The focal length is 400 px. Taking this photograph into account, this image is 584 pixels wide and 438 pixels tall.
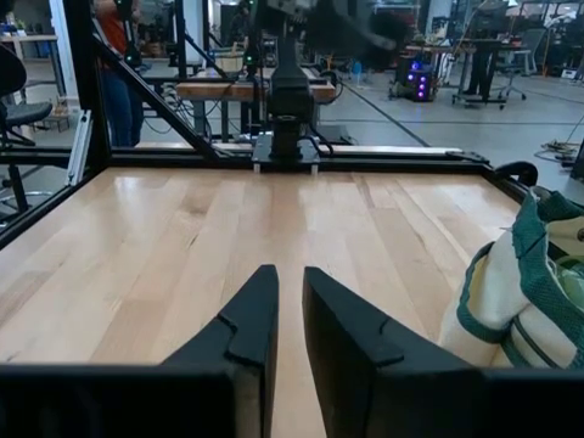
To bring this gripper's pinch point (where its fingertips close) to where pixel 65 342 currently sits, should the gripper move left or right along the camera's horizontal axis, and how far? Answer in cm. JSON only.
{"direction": "left", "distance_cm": 19.4}

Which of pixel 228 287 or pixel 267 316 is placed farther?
pixel 228 287

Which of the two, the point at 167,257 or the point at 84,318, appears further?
the point at 167,257

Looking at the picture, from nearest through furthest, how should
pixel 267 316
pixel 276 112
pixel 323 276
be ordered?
pixel 267 316
pixel 323 276
pixel 276 112

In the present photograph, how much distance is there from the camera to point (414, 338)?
70 millimetres

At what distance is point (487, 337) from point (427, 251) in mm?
259

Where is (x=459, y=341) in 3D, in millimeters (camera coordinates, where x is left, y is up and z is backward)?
(-107, -79, -263)

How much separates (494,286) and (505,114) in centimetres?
600.6

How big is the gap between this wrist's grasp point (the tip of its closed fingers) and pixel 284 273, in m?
0.33

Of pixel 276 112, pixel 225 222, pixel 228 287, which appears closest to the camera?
pixel 228 287

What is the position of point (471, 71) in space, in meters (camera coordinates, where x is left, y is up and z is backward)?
(-2.502, 2.078, -5.757)

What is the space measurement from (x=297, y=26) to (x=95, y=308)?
0.37 m

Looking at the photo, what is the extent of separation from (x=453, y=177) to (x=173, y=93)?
164.9 cm

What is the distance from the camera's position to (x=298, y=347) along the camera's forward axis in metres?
0.34

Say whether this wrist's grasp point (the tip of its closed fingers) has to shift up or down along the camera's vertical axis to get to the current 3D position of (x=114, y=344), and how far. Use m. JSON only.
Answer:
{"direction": "down", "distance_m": 0.089}

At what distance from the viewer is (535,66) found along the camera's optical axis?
18.048 ft

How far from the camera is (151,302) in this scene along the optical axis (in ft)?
1.23

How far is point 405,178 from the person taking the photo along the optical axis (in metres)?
0.75

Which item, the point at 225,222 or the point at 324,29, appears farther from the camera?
the point at 225,222

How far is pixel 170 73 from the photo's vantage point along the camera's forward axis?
2.11 meters

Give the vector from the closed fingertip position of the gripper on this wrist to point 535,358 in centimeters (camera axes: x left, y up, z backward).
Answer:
(-12.9, -5.6, -11.2)

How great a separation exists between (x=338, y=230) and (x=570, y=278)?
31.7 centimetres

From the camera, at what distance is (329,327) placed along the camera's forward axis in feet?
0.27

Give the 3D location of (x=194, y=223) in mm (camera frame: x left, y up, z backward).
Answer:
(137, -6, -539)

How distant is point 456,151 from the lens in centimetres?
83.4

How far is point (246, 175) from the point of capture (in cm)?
72.3

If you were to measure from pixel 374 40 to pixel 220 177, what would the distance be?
38.0 cm
